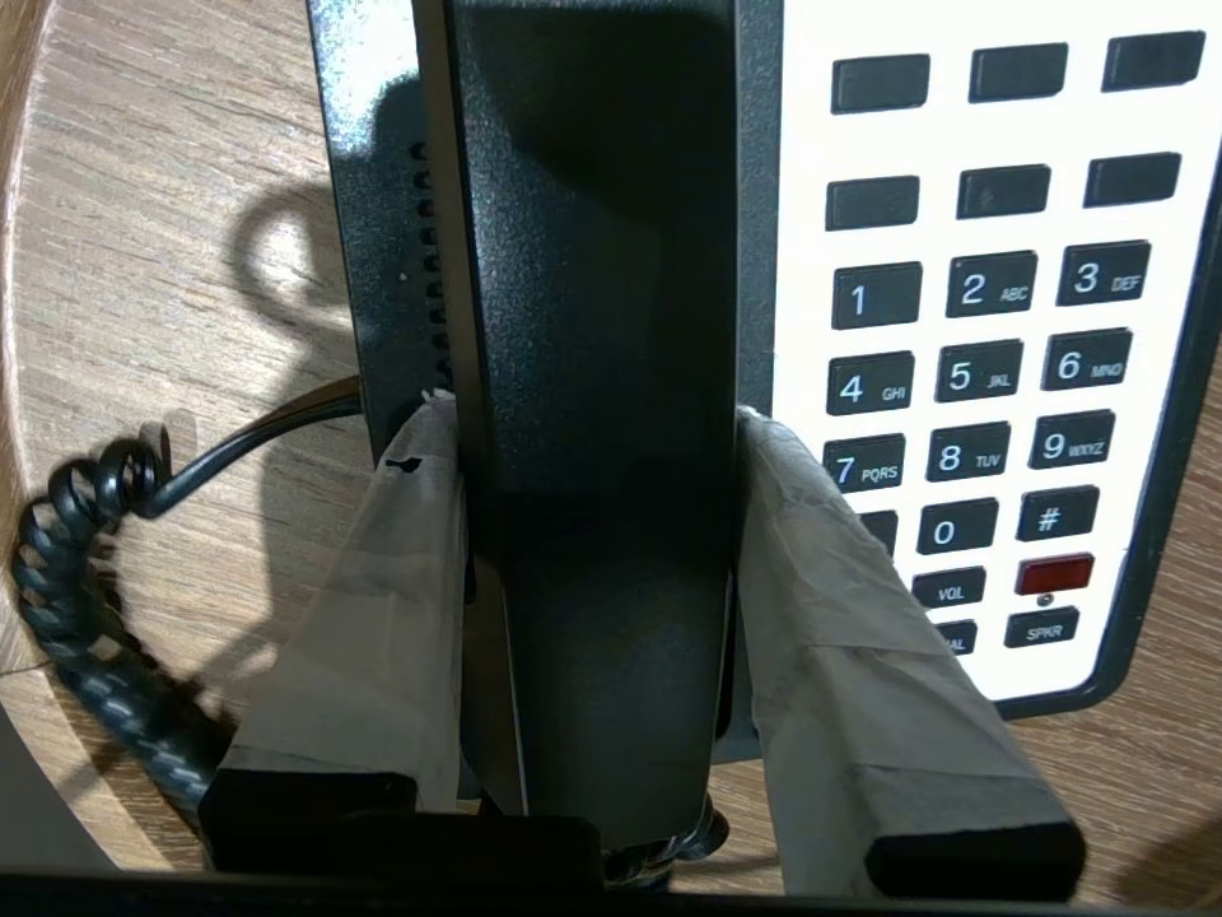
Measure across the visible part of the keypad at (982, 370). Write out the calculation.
Actual size ≈ 1.6 cm
Endpoints: (938, 375), (1019, 366)
Size in pixels = sqrt((1019 - 938)^2 + (375 - 366)^2) = 81 px
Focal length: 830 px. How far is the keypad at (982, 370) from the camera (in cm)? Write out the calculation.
Depth = focal length * actual size / size in pixels = 830 * 1.6 / 81 = 16.4 cm
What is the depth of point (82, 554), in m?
0.180
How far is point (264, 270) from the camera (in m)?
0.175
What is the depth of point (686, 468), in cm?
12.8
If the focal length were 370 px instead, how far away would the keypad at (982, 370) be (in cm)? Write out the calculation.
Depth = focal length * actual size / size in pixels = 370 * 1.6 / 81 = 7.3 cm
